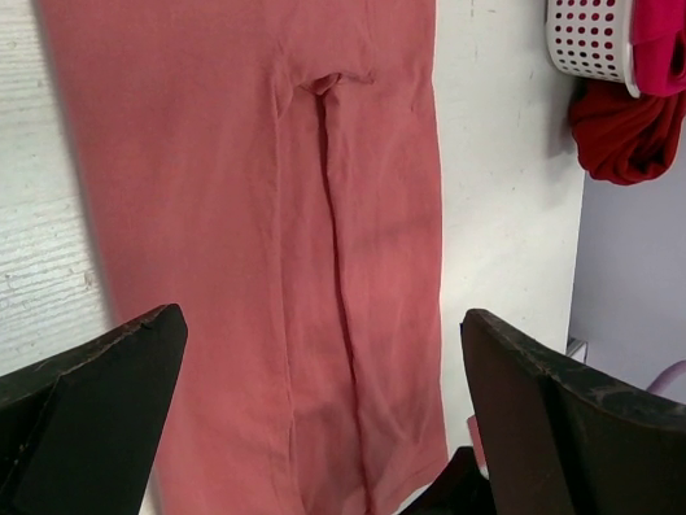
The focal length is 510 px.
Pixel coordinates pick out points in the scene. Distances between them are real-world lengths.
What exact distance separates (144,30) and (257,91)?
0.07m

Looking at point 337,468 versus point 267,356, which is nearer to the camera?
point 267,356

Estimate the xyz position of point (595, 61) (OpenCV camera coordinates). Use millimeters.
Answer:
(236, -183, 474)

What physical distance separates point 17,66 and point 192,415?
0.639 ft

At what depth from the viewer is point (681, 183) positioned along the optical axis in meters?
0.64

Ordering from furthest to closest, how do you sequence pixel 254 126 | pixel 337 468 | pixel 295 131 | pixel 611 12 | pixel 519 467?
pixel 611 12, pixel 337 468, pixel 295 131, pixel 254 126, pixel 519 467

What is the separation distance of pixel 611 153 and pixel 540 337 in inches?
10.32

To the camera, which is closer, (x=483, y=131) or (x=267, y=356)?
(x=267, y=356)

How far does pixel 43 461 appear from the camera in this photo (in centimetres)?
8.1

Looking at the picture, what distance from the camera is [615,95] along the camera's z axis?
1.663ft

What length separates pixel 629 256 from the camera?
2.340 feet

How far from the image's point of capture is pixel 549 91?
534 millimetres

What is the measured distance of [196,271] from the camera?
27.5 centimetres

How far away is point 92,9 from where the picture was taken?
0.700 feet

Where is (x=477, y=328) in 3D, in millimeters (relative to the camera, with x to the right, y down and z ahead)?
(35, 19, 133)

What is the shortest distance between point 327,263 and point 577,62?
1.112 ft

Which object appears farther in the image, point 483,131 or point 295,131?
point 483,131

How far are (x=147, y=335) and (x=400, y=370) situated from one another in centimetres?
33.4

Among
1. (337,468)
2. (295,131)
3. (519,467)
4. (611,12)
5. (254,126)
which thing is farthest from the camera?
(611,12)

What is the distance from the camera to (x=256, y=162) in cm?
28.9

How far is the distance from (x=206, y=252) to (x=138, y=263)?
39 millimetres

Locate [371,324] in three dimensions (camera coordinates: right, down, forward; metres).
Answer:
(0.022, 0.052, 0.391)

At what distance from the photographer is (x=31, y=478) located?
0.256 ft
